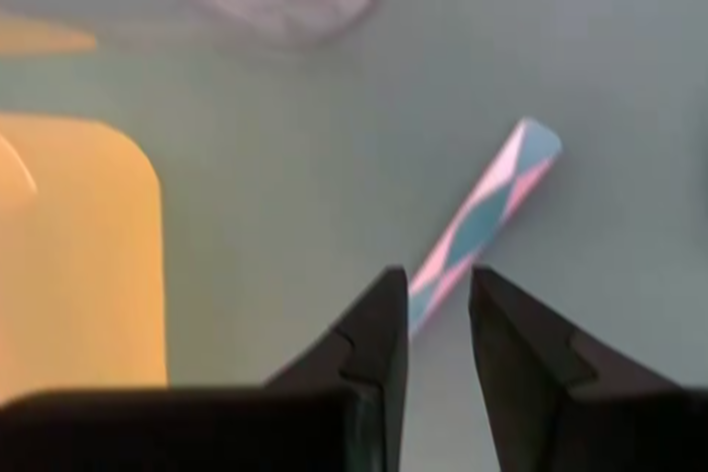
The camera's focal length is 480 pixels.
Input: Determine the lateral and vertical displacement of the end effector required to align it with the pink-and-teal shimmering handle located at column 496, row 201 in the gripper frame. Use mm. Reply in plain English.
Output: Depth aside, aligning with the pink-and-teal shimmering handle located at column 496, row 201 needs a move of 14 mm to the right and 14 mm up.
